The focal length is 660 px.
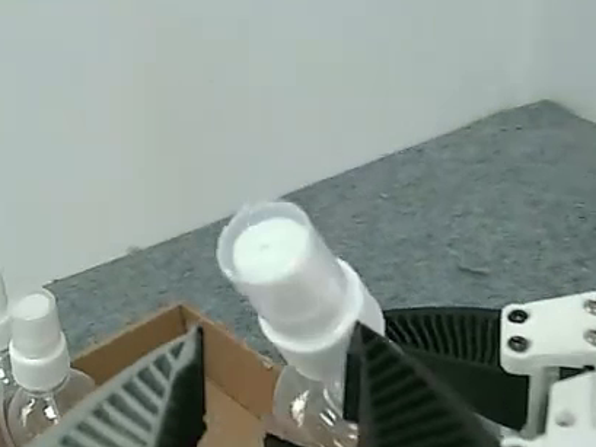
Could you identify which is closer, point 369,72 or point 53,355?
point 53,355

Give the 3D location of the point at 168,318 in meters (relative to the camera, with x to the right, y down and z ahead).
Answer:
(-0.082, 0.060, 0.411)

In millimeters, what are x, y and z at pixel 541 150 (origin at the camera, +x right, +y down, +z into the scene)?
(262, -78, 722)

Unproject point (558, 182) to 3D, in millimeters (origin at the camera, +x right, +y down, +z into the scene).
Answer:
(254, -40, 653)

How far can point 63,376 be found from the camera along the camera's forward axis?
27.7 centimetres

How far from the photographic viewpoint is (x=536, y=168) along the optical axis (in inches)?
27.03

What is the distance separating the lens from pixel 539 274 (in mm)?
517

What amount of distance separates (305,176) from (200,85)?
0.533 ft

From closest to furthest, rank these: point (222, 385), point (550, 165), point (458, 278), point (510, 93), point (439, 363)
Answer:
point (439, 363) < point (222, 385) < point (458, 278) < point (550, 165) < point (510, 93)

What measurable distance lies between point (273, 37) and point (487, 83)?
1.063 ft

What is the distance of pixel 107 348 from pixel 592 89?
65.1cm

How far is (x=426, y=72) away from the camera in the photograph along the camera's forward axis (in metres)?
0.740

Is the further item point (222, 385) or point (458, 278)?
point (458, 278)

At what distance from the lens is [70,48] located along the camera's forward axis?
0.500 meters

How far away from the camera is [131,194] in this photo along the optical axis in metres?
0.575

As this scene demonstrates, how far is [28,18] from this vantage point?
47.5cm

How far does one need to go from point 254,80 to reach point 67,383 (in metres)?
0.389

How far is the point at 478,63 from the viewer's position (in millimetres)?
786

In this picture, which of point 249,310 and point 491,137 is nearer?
point 249,310

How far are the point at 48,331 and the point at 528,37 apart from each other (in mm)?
731

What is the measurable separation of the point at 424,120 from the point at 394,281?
0.997 ft

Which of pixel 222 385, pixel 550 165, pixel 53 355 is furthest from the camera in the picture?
pixel 550 165

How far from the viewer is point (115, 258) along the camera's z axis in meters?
0.585
